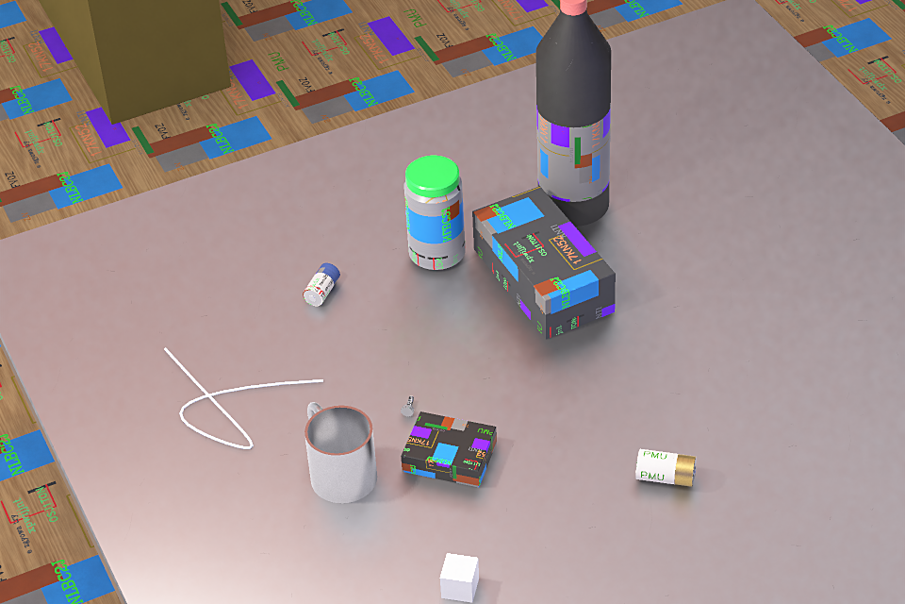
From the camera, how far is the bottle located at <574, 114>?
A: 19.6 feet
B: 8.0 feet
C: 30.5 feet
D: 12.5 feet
B
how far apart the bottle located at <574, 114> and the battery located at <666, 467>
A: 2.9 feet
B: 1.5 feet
B
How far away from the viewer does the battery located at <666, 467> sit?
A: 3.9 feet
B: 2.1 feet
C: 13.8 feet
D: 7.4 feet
D
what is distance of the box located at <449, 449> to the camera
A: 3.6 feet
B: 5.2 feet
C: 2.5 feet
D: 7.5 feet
D
